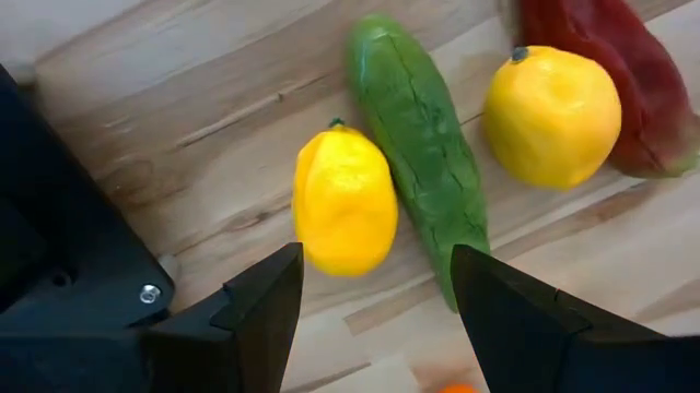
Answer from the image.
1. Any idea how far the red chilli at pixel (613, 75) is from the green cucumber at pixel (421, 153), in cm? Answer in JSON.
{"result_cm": 8.9}
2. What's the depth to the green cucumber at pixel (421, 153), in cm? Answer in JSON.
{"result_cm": 14.8}
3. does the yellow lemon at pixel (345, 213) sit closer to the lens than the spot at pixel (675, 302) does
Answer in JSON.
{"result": true}
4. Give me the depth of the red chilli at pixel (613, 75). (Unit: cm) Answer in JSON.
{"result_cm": 15.0}
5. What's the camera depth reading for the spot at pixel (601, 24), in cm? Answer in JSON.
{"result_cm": 14.7}
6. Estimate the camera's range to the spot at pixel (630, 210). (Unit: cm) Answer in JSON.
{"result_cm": 21.7}
